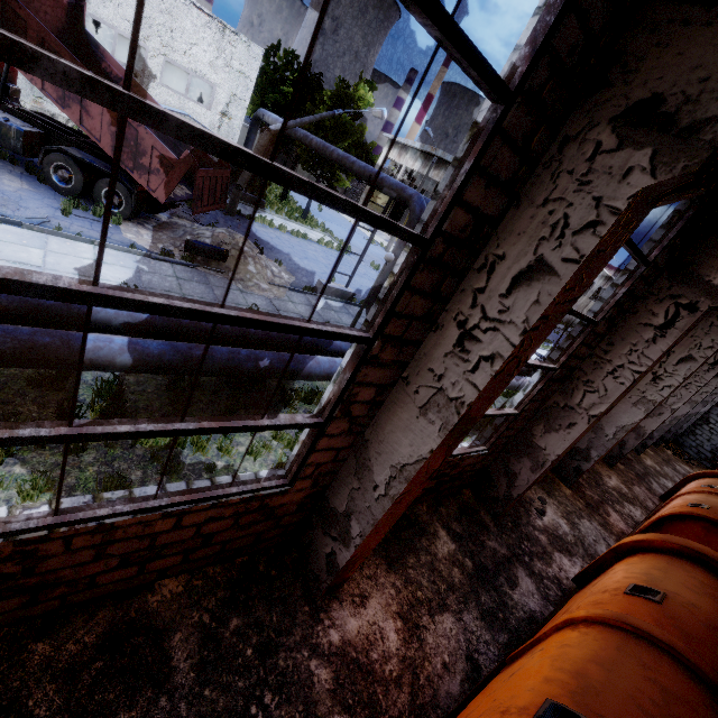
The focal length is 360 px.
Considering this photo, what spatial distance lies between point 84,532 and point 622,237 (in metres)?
4.84

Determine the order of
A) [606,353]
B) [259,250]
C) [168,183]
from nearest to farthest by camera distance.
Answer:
[606,353], [168,183], [259,250]

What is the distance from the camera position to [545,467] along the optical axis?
7004 millimetres

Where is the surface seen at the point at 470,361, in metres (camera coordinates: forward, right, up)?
(3.26, 1.01, -0.03)

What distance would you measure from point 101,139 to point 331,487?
1265cm

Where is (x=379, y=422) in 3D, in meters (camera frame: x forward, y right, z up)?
(4.05, 0.23, -0.72)

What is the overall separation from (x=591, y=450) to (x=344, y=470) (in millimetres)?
9020

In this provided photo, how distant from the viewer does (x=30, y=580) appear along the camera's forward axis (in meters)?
2.97

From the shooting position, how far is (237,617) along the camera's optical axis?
13.5 feet

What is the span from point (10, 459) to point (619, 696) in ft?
23.8

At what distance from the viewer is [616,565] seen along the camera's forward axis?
627 centimetres

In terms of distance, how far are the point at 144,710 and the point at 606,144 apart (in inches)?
236

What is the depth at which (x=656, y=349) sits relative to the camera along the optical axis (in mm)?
5883

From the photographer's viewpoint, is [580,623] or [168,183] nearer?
[580,623]

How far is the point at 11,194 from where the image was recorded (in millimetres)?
10320

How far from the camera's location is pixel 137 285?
31.2ft

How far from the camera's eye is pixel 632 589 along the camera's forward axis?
4941mm

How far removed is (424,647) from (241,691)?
2.49m

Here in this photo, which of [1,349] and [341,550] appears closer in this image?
[341,550]

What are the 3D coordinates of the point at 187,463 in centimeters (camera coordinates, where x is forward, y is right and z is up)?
(588, -280, -172)

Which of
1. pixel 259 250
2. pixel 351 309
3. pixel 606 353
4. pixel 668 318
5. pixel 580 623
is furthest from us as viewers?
pixel 351 309

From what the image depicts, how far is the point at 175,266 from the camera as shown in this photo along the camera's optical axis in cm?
1145
